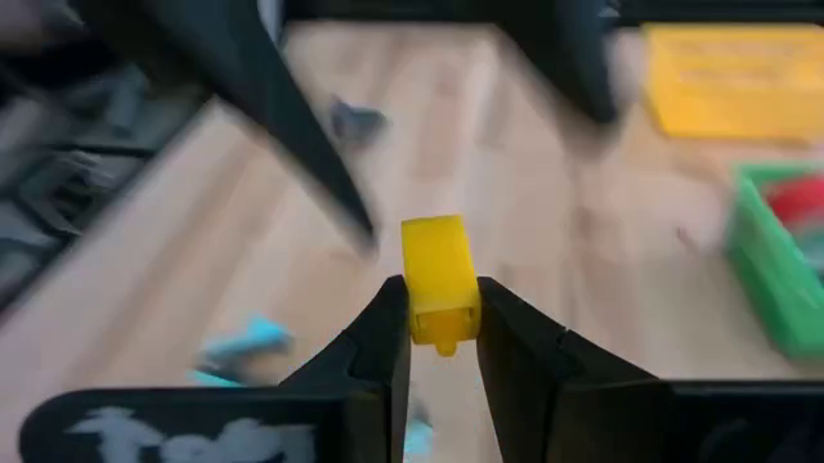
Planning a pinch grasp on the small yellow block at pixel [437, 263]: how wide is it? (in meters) 0.016
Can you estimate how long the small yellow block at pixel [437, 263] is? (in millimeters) 36
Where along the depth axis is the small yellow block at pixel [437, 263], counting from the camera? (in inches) 4.1
